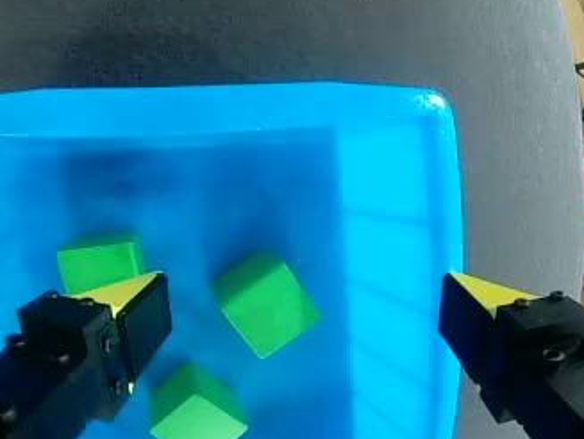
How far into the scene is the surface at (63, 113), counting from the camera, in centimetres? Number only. 7.6
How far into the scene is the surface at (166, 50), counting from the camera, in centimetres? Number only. 14.8
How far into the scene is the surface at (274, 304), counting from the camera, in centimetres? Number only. 13.8
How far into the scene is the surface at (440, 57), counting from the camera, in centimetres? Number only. 19.3
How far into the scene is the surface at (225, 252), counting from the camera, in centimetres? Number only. 16.2
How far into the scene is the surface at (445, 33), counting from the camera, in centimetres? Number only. 19.3
